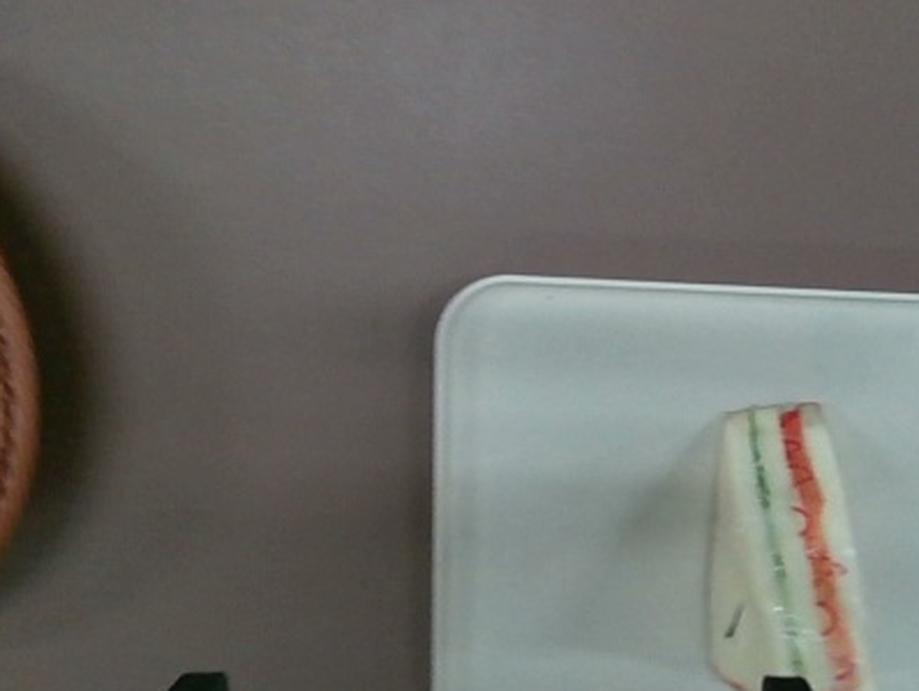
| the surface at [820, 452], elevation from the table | 2.0cm |
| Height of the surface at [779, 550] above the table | 5.7cm |
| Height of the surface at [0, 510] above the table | 5.8cm |
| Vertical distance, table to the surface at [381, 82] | 0.0cm |
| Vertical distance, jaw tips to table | 27.9cm |
